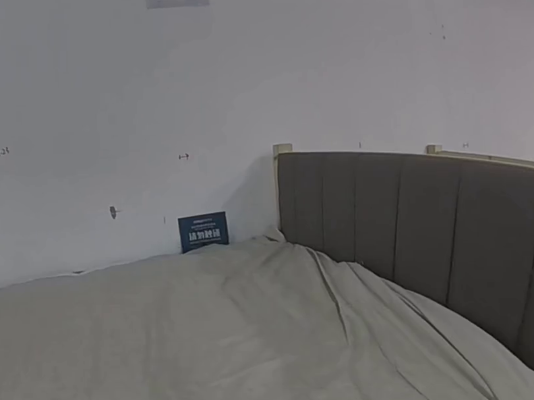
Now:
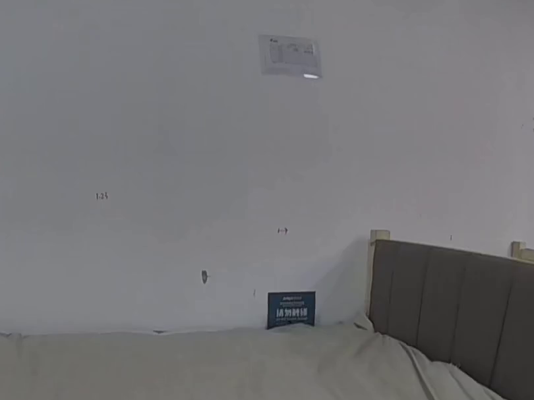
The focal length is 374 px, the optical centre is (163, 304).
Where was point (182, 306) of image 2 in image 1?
[97, 244]
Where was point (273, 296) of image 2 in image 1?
[183, 221]
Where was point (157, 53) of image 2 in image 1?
[41, 4]
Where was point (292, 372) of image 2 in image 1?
[197, 288]
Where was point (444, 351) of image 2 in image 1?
[348, 251]
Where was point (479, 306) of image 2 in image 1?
[373, 203]
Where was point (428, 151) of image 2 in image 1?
[328, 64]
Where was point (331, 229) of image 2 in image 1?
[233, 149]
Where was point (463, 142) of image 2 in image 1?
[366, 52]
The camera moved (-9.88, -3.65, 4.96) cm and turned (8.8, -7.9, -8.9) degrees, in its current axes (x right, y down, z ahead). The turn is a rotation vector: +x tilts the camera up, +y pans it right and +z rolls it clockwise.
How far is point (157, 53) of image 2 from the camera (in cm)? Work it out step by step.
In image 1: (41, 4)
Lens distortion: too large to triangulate
Depth ≈ 109.3 cm
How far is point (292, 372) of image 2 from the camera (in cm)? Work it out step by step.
In image 1: (197, 288)
Lens distortion: too large to triangulate
Depth ≈ 82.7 cm
